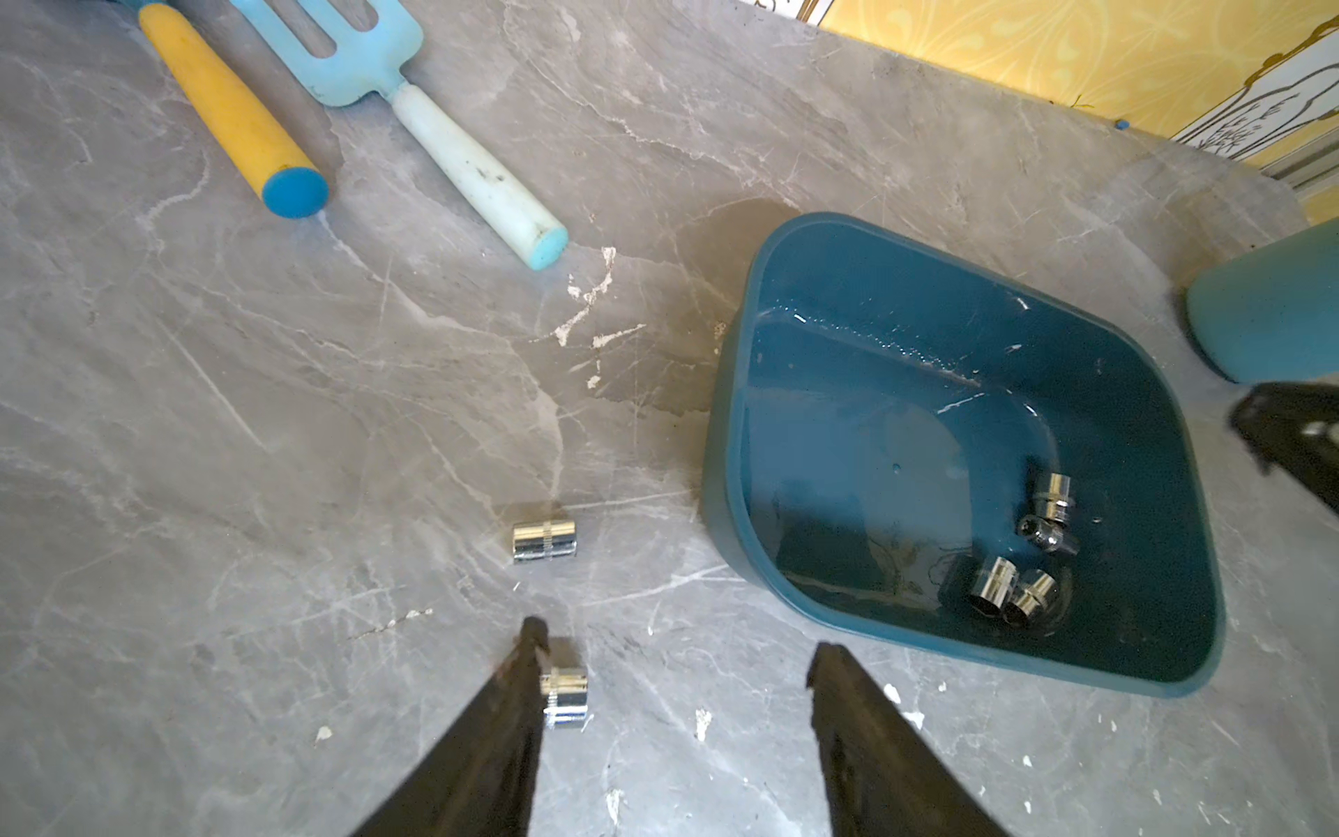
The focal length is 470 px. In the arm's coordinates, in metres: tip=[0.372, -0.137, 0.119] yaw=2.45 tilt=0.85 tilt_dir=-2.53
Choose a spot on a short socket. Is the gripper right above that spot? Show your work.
Short socket: pixel (992, 585)
Where the gripper would land: (597, 627)
Offset right in the image ≈ 0.194 m
Offset up in the image ≈ 0.013 m
Image right, in the arm's axes = (cos(yaw), sin(yaw)) = (cos(2.45), sin(2.45)) = (-0.770, 0.638)
Image up, in the arm's axes = (-sin(yaw), cos(yaw)) = (-0.638, -0.770)
Move = offset right × image right + offset up × image up = 0.194 × (-0.770, 0.638) + 0.013 × (-0.638, -0.770) = (-0.158, 0.114) m
Target = tip + move = (0.372, -0.137) + (-0.158, 0.114) = (0.214, -0.023) m
Distance to move = √((-0.158)² + 0.114²) = 0.195 m
Lined up (within 0.02 m)? 0.195 ≥ 0.02, so no
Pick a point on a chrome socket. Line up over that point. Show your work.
Chrome socket: pixel (1048, 536)
Where the gripper would land: (597, 627)
Offset right in the image ≈ 0.241 m
Offset up in the image ≈ 0.037 m
Image right, in the arm's axes = (cos(yaw), sin(yaw)) = (cos(2.45), sin(2.45)) = (-0.770, 0.638)
Image up, in the arm's axes = (-sin(yaw), cos(yaw)) = (-0.638, -0.770)
Move = offset right × image right + offset up × image up = 0.241 × (-0.770, 0.638) + 0.037 × (-0.638, -0.770) = (-0.209, 0.125) m
Target = tip + move = (0.372, -0.137) + (-0.209, 0.125) = (0.163, -0.012) m
Distance to move = √((-0.209)² + 0.125²) = 0.244 m
Already lined up (within 0.02 m)? 0.244 ≥ 0.02, so no
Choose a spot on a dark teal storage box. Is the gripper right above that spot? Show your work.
Dark teal storage box: pixel (909, 379)
Where the gripper would land: (597, 627)
Offset right in the image ≈ 0.176 m
Offset up in the image ≈ 0.121 m
Image right, in the arm's axes = (cos(yaw), sin(yaw)) = (cos(2.45), sin(2.45)) = (-0.770, 0.638)
Image up, in the arm's axes = (-sin(yaw), cos(yaw)) = (-0.638, -0.770)
Move = offset right × image right + offset up × image up = 0.176 × (-0.770, 0.638) + 0.121 × (-0.638, -0.770) = (-0.213, 0.019) m
Target = tip + move = (0.372, -0.137) + (-0.213, 0.019) = (0.159, -0.118) m
Distance to move = √((-0.213)² + 0.019²) = 0.214 m
Lined up (within 0.02 m)? 0.214 ≥ 0.02, so no
